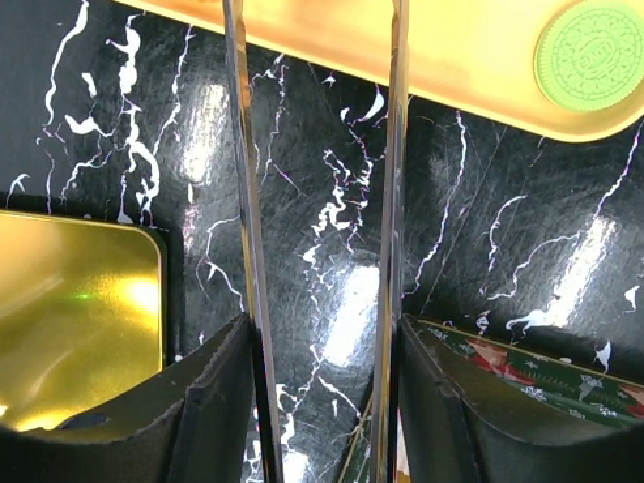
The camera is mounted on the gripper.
[request] i need the depth for pixel (312, 419)
In centimeters, please.
[reply] approx. 28.7 cm
[request] i need the depth for pixel (374, 34)
In centimeters, please.
[reply] approx. 22.4 cm
[request] i need the depth for pixel (188, 444)
In centimeters, please.
[reply] approx. 7.8 cm
[request] i need the depth for pixel (268, 37)
In centimeters, please.
[reply] approx. 22.7 cm
